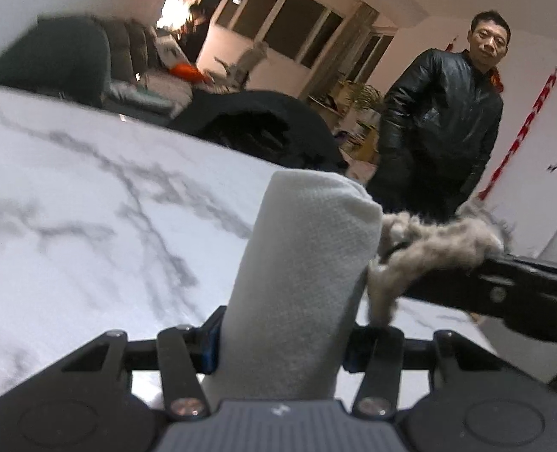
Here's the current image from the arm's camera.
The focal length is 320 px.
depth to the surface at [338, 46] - 4.094 metres
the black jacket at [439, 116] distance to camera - 1.120 metres
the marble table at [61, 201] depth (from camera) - 0.223 metres
